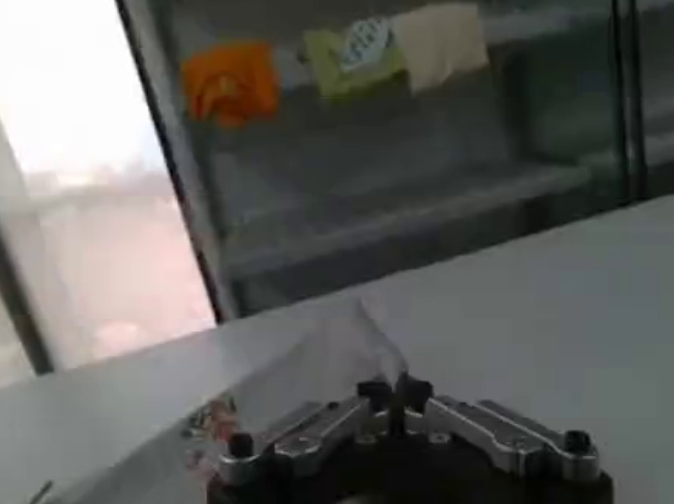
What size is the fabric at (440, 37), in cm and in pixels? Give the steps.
Real size ~ 15.0 cm
Opposite edges: (430, 6), (453, 74)
Apparent size = sqrt((453 - 430)**2 + (74 - 6)**2) = 72 px
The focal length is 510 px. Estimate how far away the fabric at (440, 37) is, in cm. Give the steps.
Depth = focal length * real size / apparent size = 510 * 15.0 / 72 = 106.2 cm
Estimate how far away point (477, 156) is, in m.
1.547
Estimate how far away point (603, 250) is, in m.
0.545
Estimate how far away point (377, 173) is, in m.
1.497
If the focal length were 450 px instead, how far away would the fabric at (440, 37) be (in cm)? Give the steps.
Depth = focal length * real size / apparent size = 450 * 15.0 / 72 = 93.8 cm
